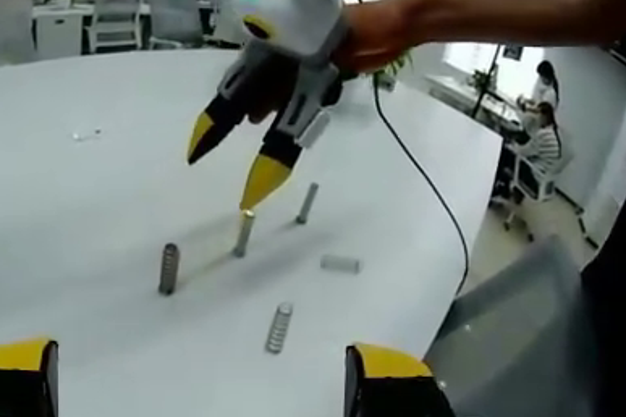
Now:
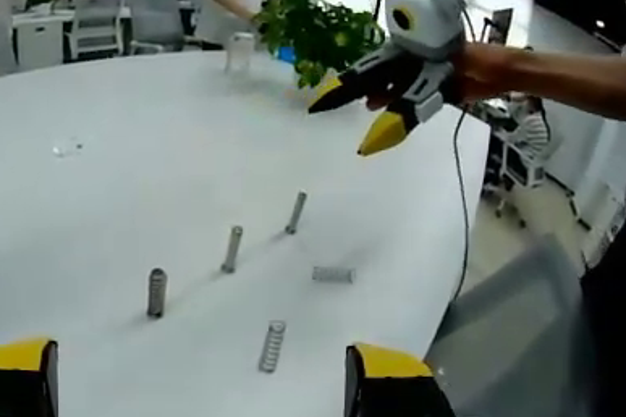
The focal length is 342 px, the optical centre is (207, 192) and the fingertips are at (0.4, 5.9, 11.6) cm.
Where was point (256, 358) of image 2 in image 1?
[263, 338]
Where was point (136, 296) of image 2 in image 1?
[149, 272]
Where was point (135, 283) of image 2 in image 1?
[148, 261]
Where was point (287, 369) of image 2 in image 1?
[293, 350]
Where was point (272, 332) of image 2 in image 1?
[279, 314]
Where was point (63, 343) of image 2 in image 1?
[64, 340]
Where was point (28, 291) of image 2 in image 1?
[41, 268]
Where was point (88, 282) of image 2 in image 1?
[101, 259]
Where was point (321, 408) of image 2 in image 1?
[321, 403]
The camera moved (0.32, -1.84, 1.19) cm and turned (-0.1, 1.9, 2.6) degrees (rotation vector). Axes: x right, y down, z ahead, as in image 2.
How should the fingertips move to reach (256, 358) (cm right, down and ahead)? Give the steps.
In image 1: (263, 338)
Lens distortion: too large to triangulate
Depth ~ 27.8 cm
Right of the camera ~ 4.3 cm
Down from the camera ~ 14.8 cm
Offset = (right, down, depth) - fingertips = (4.3, 14.8, 27.8) - (0.4, 5.9, 11.6) = (3.9, 8.9, 16.2) cm
Is that point where the fingertips would close? no
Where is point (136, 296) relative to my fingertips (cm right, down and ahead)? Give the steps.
In image 1: (149, 272)
Lens distortion: too large to triangulate
Depth ~ 32.1 cm
Right of the camera ~ -7.0 cm
Down from the camera ~ 10.3 cm
Offset = (right, down, depth) - fingertips = (-7.0, 10.3, 32.1) - (0.4, 5.9, 11.6) = (-7.4, 4.4, 20.5) cm
Is that point where the fingertips would close? no
